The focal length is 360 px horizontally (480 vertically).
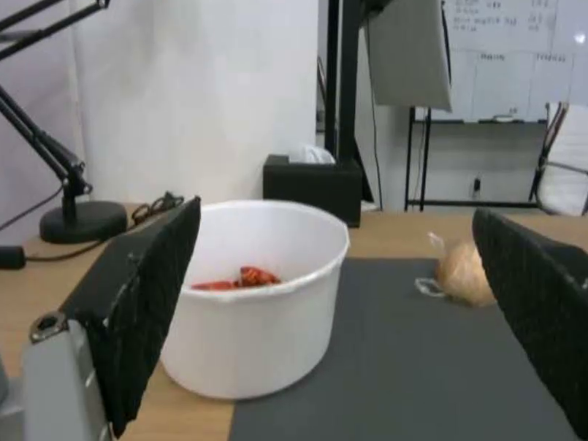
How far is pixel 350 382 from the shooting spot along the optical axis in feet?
1.126

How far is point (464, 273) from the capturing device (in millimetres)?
462

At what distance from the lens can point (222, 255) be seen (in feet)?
1.565

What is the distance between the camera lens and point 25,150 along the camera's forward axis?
81.0 centimetres

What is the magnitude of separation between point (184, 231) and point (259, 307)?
0.589 feet

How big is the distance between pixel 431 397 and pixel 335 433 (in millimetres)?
101

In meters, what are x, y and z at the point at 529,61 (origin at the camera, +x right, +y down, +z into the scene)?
(1.830, -0.927, 2.665)

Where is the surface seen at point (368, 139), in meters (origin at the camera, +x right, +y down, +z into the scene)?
(0.635, -0.515, 2.989)

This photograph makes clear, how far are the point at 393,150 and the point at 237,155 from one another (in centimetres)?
240.0

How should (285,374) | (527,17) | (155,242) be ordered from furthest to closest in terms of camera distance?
(527,17), (285,374), (155,242)

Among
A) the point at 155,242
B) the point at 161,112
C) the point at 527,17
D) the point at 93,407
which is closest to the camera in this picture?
the point at 93,407

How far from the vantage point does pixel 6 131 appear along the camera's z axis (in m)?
0.801

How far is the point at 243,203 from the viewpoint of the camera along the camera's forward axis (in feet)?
1.616

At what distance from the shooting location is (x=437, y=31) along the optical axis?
5.342ft

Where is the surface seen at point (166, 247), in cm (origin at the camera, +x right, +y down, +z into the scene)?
(-3.5, 0.6, 10.1)

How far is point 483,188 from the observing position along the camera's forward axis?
10.058 ft

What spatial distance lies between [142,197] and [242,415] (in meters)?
0.662

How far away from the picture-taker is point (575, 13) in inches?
101.42

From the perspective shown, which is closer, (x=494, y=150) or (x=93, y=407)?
(x=93, y=407)

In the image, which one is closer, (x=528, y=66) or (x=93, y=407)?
(x=93, y=407)

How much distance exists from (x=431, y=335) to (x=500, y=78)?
2.868 m

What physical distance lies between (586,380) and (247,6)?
0.806m

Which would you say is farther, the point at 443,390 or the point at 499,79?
the point at 499,79
